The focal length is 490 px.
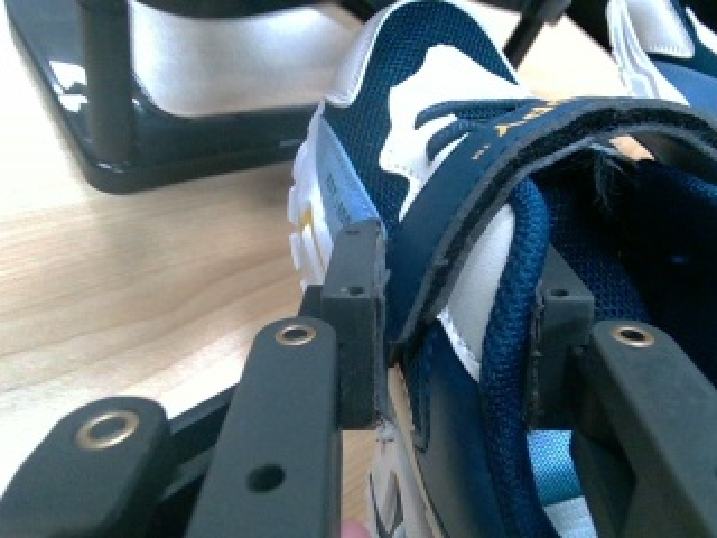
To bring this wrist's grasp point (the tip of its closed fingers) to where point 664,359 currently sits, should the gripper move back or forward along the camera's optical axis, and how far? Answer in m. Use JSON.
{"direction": "back", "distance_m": 0.047}

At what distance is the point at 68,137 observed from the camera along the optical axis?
217 mm

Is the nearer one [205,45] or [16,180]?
[16,180]

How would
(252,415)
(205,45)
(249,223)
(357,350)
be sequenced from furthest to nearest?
(205,45) > (249,223) > (357,350) > (252,415)

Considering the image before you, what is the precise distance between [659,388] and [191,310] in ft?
0.55

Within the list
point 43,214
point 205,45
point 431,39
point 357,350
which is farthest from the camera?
point 205,45

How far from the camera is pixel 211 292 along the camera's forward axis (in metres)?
0.20

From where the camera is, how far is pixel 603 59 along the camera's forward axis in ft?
1.69

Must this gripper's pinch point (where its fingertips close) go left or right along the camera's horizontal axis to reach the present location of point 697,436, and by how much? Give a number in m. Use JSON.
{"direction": "right", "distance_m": 0.018}

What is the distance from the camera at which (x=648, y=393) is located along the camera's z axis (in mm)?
58

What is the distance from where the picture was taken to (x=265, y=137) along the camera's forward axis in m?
0.25

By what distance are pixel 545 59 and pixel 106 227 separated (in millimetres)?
421

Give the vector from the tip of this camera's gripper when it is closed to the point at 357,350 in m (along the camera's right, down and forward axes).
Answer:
(-0.021, 0.011, -0.030)

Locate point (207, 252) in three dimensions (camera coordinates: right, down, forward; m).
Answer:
(-0.063, -0.007, 0.210)

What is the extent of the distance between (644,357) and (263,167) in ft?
0.70

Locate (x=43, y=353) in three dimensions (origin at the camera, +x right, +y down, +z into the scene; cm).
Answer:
(-10.2, 2.8, 16.9)

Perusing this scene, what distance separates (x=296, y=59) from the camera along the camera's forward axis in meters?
0.32

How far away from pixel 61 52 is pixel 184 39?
0.237 feet

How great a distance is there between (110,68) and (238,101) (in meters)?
0.10

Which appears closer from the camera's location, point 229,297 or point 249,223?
point 229,297

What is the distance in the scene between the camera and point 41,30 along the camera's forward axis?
0.24m

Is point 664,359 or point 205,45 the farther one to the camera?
point 205,45

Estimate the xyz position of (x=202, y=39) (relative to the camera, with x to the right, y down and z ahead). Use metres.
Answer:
(-0.090, -0.135, 0.294)

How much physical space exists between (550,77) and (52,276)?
420 millimetres

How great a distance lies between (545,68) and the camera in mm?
442

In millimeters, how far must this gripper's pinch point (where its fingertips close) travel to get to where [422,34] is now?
85

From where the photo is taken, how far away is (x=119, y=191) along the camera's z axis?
0.21 m
